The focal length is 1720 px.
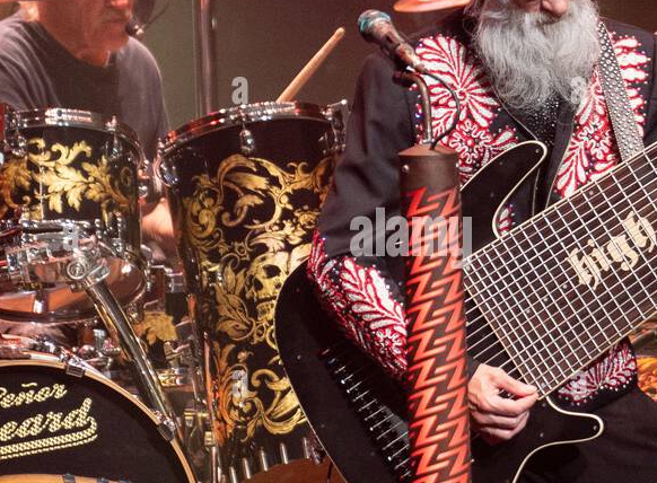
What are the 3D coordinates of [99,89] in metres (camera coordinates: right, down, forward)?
(-0.95, -0.63, 7.21)

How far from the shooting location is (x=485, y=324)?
3.40 meters

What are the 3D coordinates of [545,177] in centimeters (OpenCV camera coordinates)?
(44, -13, 345)

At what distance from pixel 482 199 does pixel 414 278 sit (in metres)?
0.89

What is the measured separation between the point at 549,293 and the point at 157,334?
2.92 metres

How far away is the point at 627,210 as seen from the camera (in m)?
3.43

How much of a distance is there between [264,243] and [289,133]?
14.3 inches

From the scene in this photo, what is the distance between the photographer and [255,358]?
541cm

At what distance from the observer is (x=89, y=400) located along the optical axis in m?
5.19

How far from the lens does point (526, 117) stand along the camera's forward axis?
3.44m

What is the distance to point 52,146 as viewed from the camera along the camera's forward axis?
556 cm

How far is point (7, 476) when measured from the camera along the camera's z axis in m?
5.02

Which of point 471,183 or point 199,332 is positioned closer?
point 471,183

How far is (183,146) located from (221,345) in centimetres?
66

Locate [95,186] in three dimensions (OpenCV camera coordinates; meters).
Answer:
(-0.75, -0.18, 5.59)

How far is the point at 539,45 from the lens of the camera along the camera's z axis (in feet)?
11.1

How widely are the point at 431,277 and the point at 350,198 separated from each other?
2.92ft

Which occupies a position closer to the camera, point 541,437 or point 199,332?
point 541,437

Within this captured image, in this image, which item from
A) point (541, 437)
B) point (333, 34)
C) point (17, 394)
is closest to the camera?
point (541, 437)

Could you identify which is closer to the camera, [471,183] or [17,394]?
[471,183]

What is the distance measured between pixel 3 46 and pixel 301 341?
13.0ft

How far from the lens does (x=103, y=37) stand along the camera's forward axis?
726cm

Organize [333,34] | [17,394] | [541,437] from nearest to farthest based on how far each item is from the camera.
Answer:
[541,437] → [17,394] → [333,34]
